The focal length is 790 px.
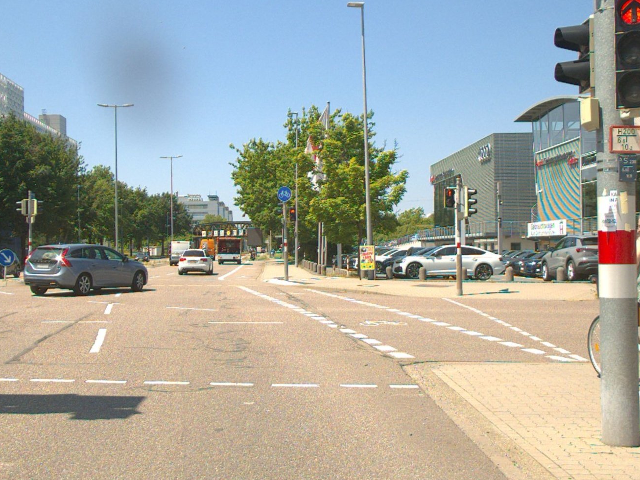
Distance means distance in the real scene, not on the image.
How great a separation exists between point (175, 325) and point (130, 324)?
91 cm

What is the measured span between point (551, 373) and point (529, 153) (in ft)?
231

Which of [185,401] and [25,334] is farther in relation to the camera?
[25,334]

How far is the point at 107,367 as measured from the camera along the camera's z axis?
30.7 ft

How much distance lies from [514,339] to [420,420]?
19.5 feet

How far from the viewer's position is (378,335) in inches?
508

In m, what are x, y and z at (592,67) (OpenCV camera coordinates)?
(2.13, -1.29, 6.29)

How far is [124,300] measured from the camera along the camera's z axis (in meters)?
20.4

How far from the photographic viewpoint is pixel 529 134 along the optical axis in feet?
252

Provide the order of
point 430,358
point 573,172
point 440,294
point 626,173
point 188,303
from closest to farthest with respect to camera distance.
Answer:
point 430,358, point 188,303, point 440,294, point 626,173, point 573,172

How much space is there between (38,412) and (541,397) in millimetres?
4728

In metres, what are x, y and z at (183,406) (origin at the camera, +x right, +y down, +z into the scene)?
(-1.27, 1.48, 7.34)

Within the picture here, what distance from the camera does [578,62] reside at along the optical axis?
21.1 ft

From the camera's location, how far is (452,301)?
20.2 meters

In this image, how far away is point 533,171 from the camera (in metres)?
76.7

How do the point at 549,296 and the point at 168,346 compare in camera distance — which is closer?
the point at 168,346

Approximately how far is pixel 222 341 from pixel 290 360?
207 cm

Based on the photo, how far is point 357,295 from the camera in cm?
2319

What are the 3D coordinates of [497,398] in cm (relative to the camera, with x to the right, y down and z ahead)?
(170, 146, 769)

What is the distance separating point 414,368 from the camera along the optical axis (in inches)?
381

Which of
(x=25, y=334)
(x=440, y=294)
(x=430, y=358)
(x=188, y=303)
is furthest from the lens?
(x=440, y=294)

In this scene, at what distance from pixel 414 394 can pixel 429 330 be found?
18.2ft
